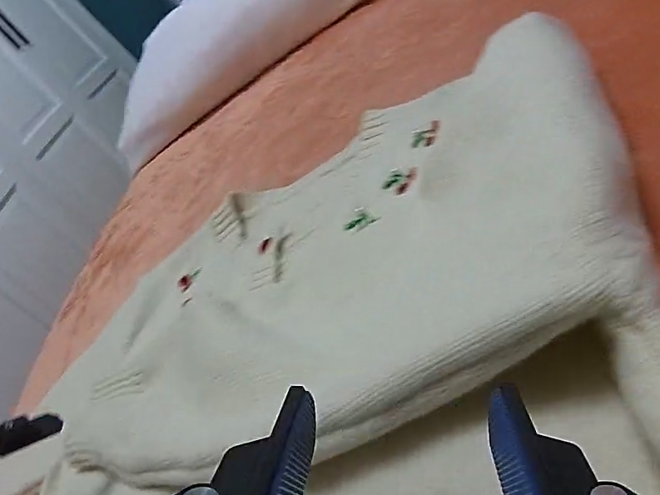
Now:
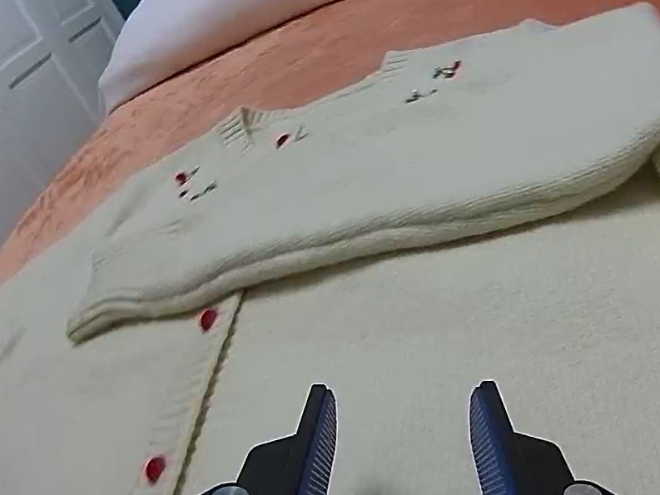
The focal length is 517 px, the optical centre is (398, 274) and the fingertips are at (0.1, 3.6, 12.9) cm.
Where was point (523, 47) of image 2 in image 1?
[498, 100]
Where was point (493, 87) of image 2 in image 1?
[468, 164]
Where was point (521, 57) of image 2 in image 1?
[496, 116]
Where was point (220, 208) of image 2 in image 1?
[218, 329]
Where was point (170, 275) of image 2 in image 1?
[181, 415]
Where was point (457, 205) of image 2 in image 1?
[420, 369]
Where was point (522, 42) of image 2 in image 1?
[497, 92]
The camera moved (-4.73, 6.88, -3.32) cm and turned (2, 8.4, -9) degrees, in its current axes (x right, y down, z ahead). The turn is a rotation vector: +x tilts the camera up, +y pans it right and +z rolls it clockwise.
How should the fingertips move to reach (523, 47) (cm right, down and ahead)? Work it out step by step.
Same point in image 1: (498, 100)
Lens distortion: too large to triangulate
Estimated depth ≈ 29.7 cm
Right of the camera ≈ 7.9 cm
Down from the camera ≈ -14.4 cm
Offset = (right, down, depth) − fingertips = (7.9, -14.4, 29.7) − (0.1, 3.6, 12.9) = (7.8, -18.0, 16.8) cm
If I closed now, would that point be between the fingertips? no
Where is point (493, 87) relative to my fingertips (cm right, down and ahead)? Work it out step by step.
Same point in image 1: (468, 164)
Lens distortion: too large to triangulate
Estimated depth ≈ 27.7 cm
Right of the camera ≈ 5.4 cm
Down from the camera ≈ -10.6 cm
Offset = (right, down, depth) − fingertips = (5.4, -10.6, 27.7) − (0.1, 3.6, 12.9) = (5.3, -14.2, 14.8) cm
If I closed now, would that point be between the fingertips? no
